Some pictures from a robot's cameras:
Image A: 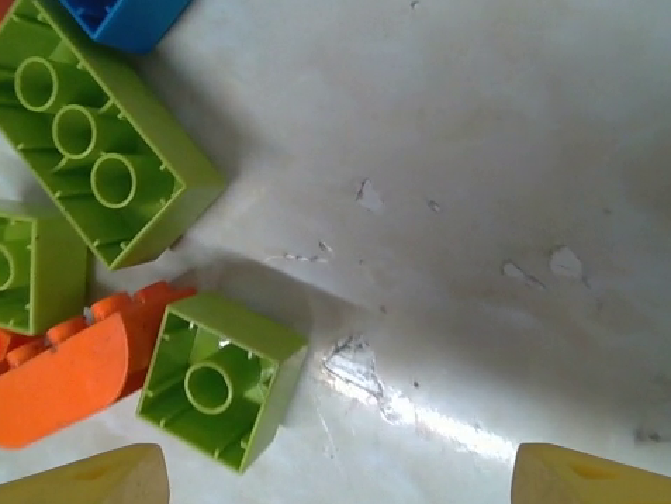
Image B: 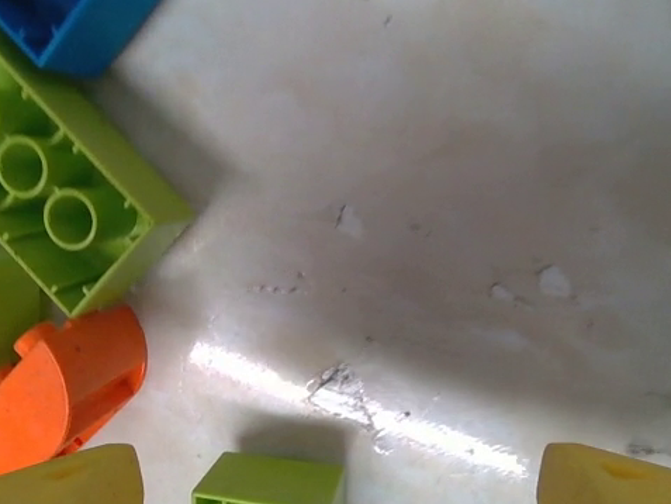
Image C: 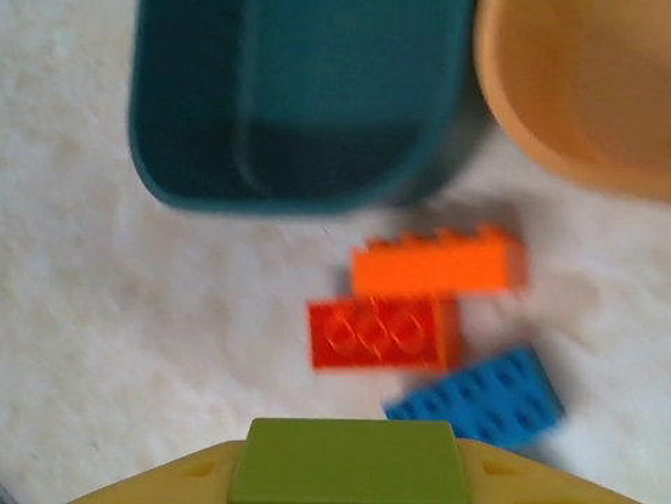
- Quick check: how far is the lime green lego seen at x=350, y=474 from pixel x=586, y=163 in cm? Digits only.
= 11.5
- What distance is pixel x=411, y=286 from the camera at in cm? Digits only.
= 21.4
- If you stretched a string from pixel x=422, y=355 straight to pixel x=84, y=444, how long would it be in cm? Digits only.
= 26.6
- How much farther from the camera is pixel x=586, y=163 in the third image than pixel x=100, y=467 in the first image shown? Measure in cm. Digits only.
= 7.1
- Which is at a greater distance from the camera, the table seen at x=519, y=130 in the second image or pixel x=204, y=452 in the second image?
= pixel x=204, y=452 in the second image
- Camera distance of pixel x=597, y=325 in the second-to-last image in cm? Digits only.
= 12.2
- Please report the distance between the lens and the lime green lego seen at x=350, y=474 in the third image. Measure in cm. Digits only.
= 7.4
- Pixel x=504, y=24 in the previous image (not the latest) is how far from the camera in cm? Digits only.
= 11.7
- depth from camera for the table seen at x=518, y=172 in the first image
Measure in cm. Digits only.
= 12.5
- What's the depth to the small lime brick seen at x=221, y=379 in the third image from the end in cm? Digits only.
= 13.6
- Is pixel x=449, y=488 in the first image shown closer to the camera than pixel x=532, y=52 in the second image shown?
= Nope
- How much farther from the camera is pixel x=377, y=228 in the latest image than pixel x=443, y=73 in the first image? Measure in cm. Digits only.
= 13.3
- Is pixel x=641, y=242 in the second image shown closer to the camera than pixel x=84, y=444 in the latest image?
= Yep
